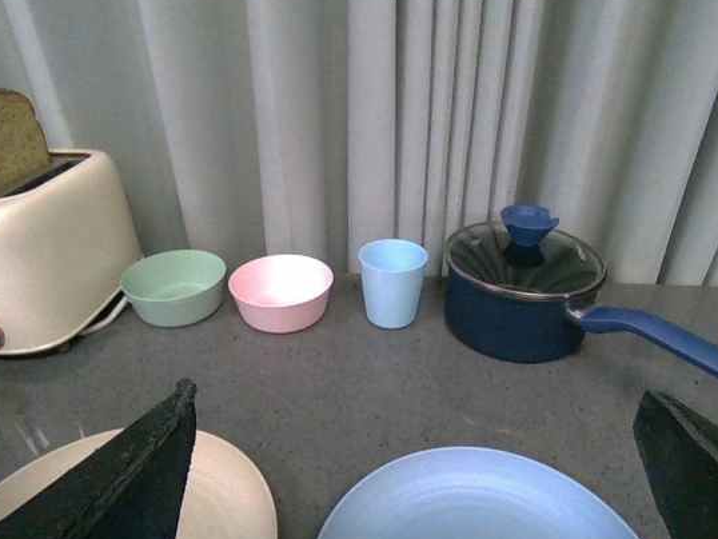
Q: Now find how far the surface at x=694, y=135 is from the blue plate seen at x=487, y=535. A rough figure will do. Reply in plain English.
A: I'd say 19 inches.
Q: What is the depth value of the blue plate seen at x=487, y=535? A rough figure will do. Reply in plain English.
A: Roughly 14 inches.
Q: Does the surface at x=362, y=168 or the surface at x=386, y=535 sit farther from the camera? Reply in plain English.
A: The surface at x=362, y=168, by depth.
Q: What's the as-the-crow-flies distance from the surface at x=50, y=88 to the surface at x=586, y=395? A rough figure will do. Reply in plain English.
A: My estimate is 26 inches.
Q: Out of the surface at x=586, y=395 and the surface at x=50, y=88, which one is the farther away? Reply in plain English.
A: The surface at x=50, y=88 is further.
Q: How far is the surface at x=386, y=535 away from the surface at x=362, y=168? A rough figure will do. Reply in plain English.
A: About 16 inches apart.
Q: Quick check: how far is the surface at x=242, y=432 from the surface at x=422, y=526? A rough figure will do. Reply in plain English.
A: Around 7 inches.
